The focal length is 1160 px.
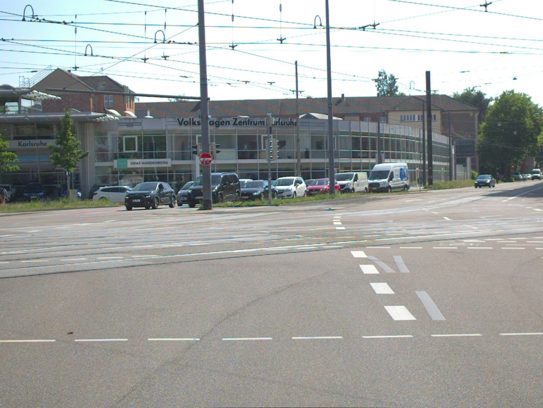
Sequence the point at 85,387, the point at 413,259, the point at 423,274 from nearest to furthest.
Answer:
the point at 85,387
the point at 423,274
the point at 413,259

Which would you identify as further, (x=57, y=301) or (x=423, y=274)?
(x=423, y=274)

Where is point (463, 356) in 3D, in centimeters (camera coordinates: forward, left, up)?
(1028, -170, -134)

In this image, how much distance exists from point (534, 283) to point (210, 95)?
130 feet

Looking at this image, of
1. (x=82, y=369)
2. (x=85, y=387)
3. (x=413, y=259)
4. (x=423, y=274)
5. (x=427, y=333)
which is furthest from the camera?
(x=413, y=259)

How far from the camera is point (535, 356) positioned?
10176 millimetres

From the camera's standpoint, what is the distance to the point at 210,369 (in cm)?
962

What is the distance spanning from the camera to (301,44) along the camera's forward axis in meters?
34.4

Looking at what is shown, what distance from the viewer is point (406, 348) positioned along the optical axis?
1084cm

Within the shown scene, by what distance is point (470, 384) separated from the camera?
8862 mm

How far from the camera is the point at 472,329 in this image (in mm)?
12105

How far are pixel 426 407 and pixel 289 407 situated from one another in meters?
0.94

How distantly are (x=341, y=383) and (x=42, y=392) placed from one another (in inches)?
88.8

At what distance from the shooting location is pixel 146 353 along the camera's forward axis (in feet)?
34.6

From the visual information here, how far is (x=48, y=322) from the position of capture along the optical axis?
12.7m

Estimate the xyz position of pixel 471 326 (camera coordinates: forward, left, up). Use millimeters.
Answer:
(12448, -2147, -1302)

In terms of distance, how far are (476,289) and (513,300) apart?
4.93ft

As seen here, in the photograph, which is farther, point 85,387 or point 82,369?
point 82,369

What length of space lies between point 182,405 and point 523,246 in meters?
17.1

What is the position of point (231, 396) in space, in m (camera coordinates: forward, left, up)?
(8.34, 0.28, -1.37)

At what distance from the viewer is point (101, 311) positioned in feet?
45.4

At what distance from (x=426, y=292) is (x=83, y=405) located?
8.71 m

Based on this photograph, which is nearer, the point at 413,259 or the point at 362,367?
the point at 362,367
